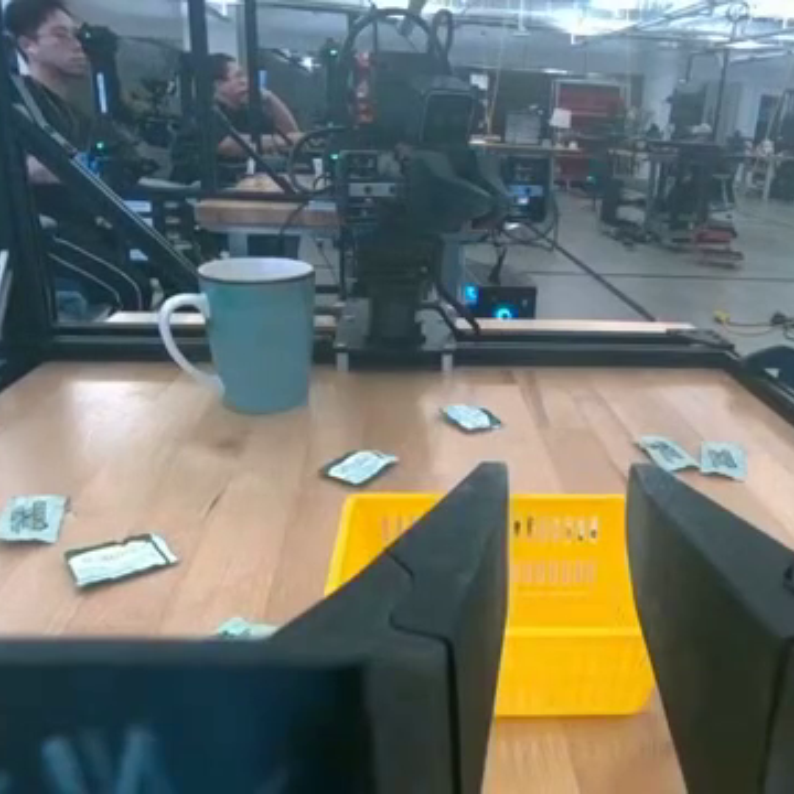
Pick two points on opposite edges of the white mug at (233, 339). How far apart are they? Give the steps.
True span ~ 12.9 cm
Edge pixels: (233, 259), (233, 409)
Span in the image = 409 - 259 = 150 px
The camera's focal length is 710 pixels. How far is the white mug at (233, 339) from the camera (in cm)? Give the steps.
Distance = focal length * true span / span in the image = 710 * 12.9 / 150 = 61.1 cm
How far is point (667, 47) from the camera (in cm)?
464.3
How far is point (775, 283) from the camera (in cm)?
450.8
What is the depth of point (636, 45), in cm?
465.2
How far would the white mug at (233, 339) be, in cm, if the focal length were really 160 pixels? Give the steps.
Distance = focal length * true span / span in the image = 160 * 12.9 / 150 = 13.8 cm
